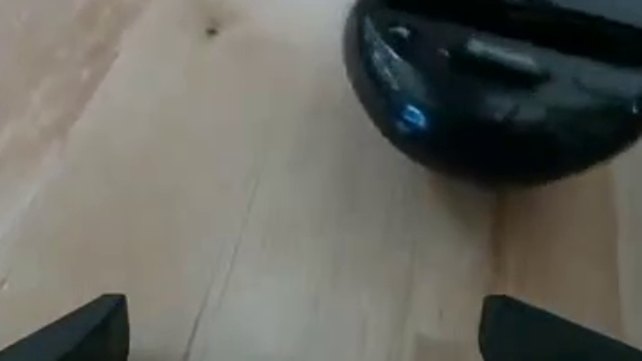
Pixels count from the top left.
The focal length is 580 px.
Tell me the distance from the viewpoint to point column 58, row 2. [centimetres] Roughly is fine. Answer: I'd estimate 16 cm.
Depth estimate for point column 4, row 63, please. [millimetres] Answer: I'd say 143 mm.
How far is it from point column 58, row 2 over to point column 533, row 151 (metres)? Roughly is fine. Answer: approx 0.13 m
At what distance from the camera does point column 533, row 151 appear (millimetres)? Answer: It's about 115 mm away.
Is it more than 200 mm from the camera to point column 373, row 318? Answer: no
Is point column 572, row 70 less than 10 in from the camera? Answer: yes
